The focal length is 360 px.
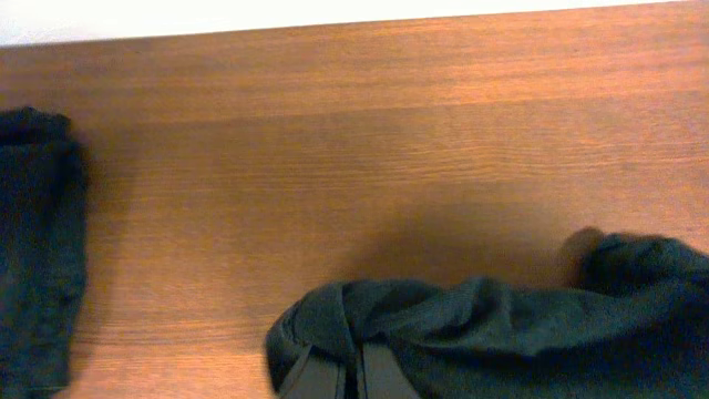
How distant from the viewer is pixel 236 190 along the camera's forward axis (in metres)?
0.43

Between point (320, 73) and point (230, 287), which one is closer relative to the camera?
point (230, 287)

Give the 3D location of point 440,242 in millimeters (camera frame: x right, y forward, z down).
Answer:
(94, 395, 46)

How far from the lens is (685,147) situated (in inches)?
16.50

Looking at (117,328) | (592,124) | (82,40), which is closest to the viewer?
(117,328)

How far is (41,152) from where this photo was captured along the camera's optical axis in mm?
375

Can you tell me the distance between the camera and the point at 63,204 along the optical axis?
378 mm

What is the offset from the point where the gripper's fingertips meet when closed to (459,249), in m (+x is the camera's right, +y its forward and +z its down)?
(0.114, 0.296, 0.021)

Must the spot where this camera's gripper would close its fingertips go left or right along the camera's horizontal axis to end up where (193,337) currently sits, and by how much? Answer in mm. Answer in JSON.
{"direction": "left", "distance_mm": 167}

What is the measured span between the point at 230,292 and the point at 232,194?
0.373ft

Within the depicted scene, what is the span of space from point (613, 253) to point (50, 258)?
22.50 inches

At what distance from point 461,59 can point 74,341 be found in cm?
56.1

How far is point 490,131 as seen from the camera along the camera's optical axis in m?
0.44

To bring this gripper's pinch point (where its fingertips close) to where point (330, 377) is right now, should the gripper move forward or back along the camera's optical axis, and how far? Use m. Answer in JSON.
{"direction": "back", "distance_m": 0.034}

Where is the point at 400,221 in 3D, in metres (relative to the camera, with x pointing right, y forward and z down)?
(0.051, 0.406, 0.024)

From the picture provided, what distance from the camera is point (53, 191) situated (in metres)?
0.37

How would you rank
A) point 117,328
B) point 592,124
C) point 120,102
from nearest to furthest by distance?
point 117,328 → point 592,124 → point 120,102

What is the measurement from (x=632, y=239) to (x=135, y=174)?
578 millimetres

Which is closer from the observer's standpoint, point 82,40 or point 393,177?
point 393,177

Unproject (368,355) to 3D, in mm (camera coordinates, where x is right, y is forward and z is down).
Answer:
(3, 69, 30)

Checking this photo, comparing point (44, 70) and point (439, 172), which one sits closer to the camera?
point (439, 172)

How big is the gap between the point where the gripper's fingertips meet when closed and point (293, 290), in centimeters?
30.3

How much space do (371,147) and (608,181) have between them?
276mm

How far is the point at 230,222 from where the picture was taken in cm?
41.4

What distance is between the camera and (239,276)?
392 millimetres

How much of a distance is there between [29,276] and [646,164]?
26.10 inches

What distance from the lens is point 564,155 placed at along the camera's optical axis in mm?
423
